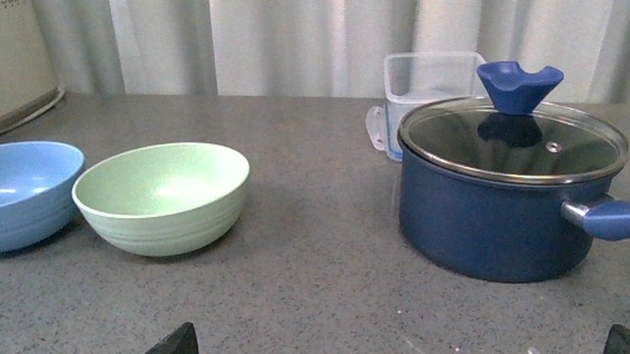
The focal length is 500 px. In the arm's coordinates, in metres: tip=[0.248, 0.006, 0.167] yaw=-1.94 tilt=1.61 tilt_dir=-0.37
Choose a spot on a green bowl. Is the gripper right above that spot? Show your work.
Green bowl: pixel (164, 196)
Going straight down, the gripper lands: below the image
Offset right in the image ≈ -0.183 m
Offset up in the image ≈ 0.338 m
Image right, in the arm's axes = (cos(yaw), sin(yaw)) = (cos(-1.94), sin(-1.94)) = (-0.361, -0.933)
Image up, in the arm's axes = (-sin(yaw), cos(yaw)) = (0.933, -0.361)
Move = offset right · image right + offset up · image up = -0.183 · (-0.361, -0.933) + 0.338 · (0.933, -0.361) = (0.381, 0.049) m
Target = tip + move = (0.248, 0.006) + (0.381, 0.049) = (0.629, 0.055) m
Distance to move = √(0.381² + 0.049²) = 0.384 m
Lined up (within 0.02 m)? 0.384 ≥ 0.02, so no
